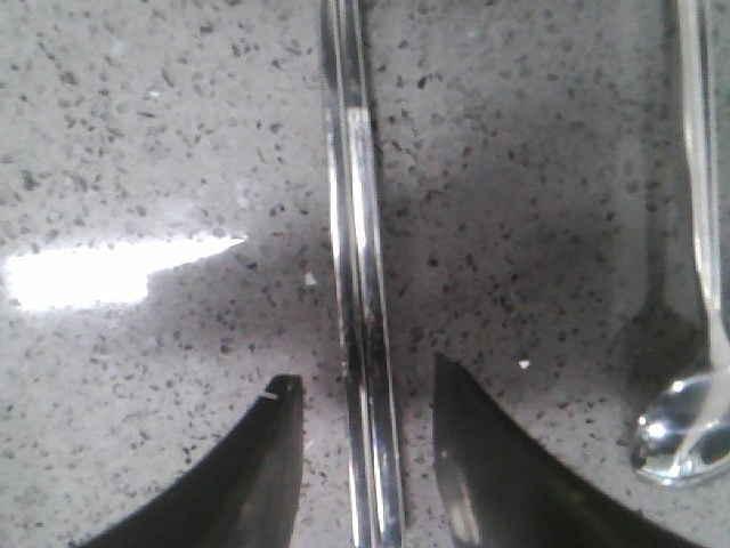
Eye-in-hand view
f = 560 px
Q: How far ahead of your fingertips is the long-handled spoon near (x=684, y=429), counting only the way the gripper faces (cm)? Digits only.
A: 2.0
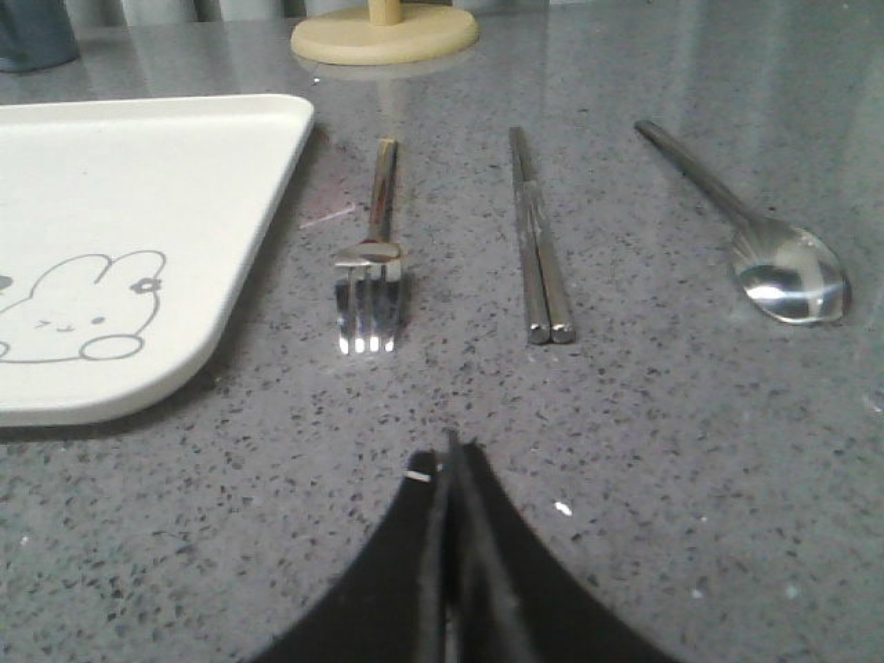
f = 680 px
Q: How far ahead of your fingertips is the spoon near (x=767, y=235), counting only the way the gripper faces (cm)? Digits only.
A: 14.5
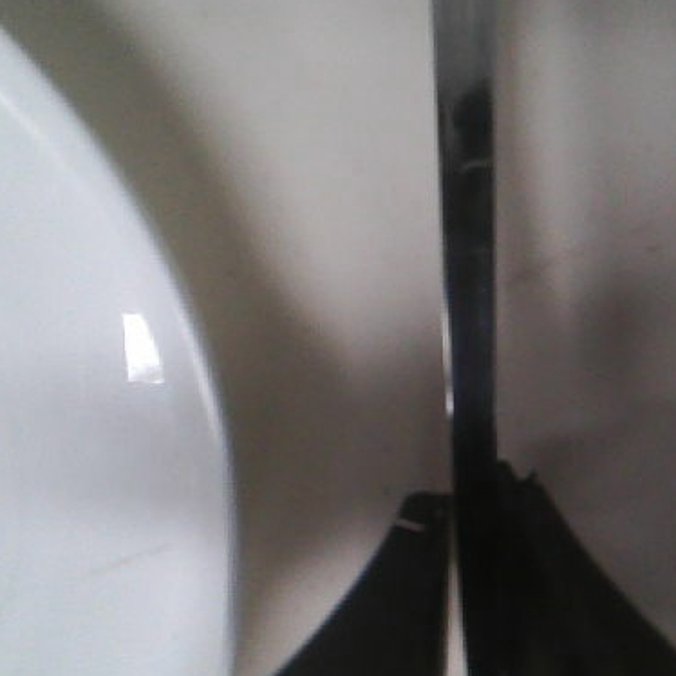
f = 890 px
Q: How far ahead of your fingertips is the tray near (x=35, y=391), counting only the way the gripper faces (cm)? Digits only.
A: 2.2
